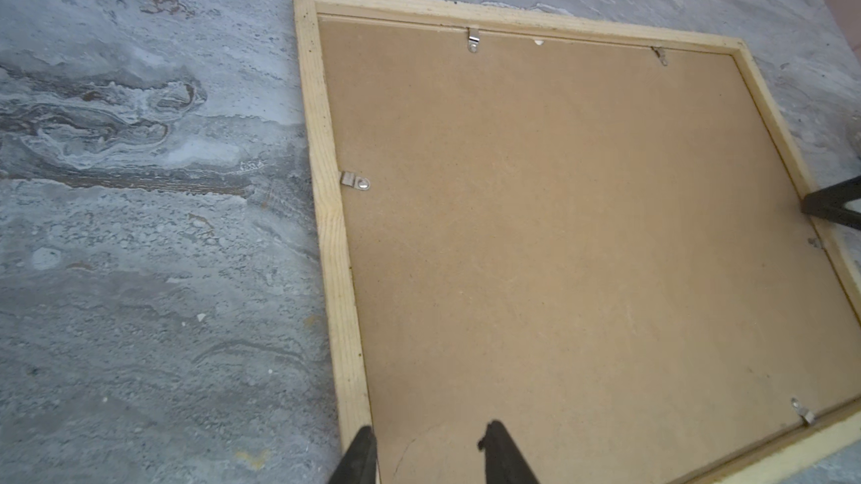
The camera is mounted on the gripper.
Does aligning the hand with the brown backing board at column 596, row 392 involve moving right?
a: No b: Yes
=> b
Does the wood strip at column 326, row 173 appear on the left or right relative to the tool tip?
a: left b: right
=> a
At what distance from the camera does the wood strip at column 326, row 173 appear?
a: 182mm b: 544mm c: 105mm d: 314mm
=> a
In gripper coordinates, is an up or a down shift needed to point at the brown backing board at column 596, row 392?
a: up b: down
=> b
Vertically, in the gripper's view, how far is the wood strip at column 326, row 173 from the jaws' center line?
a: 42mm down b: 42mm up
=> b
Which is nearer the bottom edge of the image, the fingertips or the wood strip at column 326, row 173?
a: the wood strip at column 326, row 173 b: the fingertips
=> b
